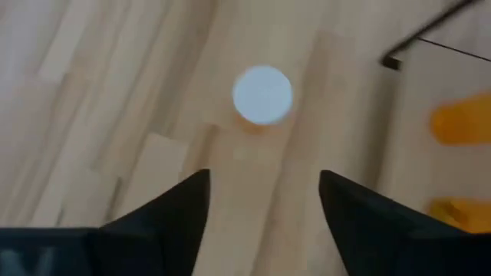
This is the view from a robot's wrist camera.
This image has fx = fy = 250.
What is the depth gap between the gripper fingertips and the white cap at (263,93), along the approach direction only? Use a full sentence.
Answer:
Projected onto the approach axis, the distance from the fingertips to the white cap at (263,93) comes to 9.2 cm.
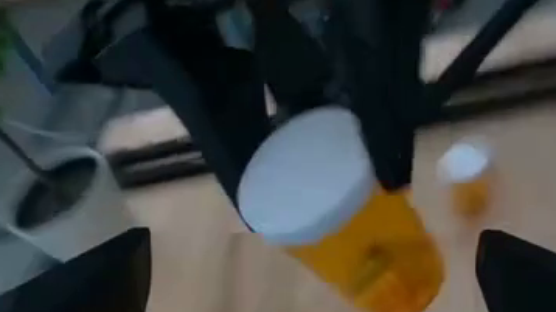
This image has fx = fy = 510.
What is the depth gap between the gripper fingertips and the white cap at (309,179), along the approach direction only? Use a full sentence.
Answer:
Projected onto the approach axis, the distance from the fingertips to the white cap at (309,179) comes to 4.1 cm.
